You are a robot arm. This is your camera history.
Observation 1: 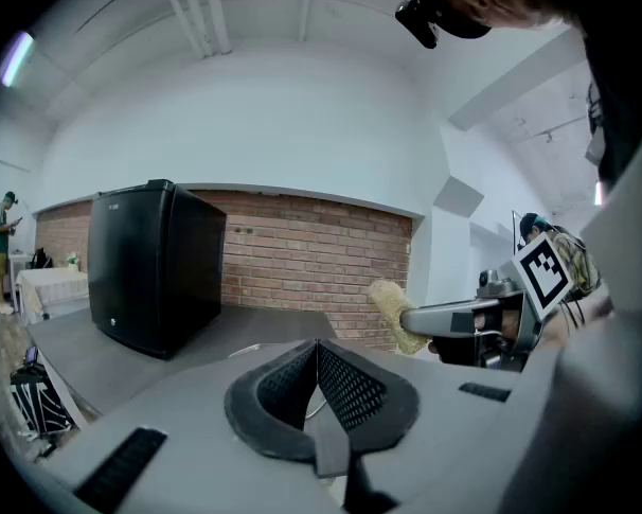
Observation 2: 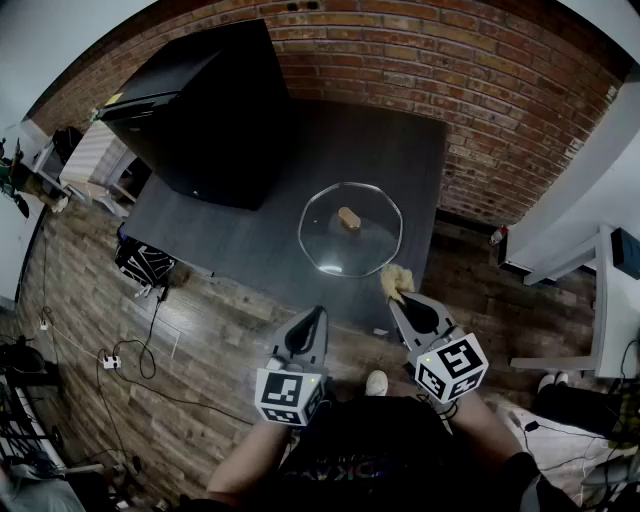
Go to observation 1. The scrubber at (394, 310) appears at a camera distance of 6.9 inches.
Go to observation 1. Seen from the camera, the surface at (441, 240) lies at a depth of 34.7 inches.
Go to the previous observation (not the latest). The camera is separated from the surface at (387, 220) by 40.4 inches.
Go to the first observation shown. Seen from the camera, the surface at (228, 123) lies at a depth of 27.3 inches.
